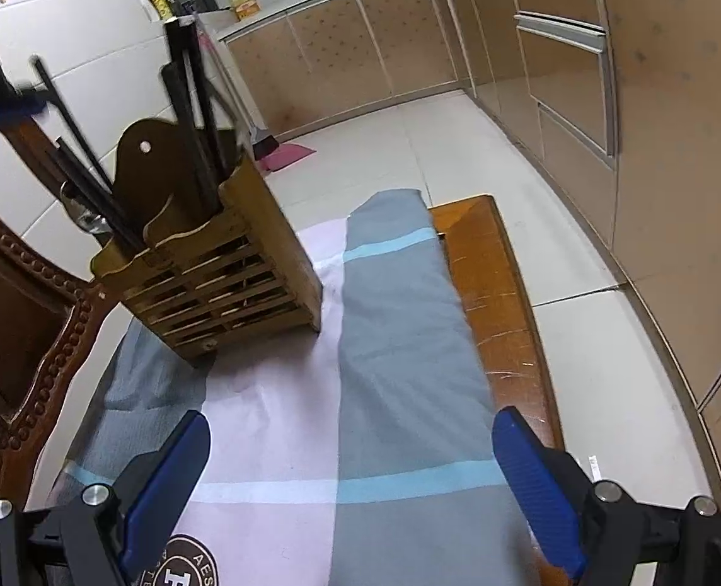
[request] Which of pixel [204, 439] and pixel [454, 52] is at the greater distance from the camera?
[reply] pixel [454, 52]
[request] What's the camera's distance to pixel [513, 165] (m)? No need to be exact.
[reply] 1.2m
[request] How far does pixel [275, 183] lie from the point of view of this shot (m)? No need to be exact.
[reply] 1.7m
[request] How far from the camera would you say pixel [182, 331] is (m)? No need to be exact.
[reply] 0.3m
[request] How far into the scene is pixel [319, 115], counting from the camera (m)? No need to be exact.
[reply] 2.1m
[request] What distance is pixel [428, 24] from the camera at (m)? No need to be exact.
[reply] 1.7m
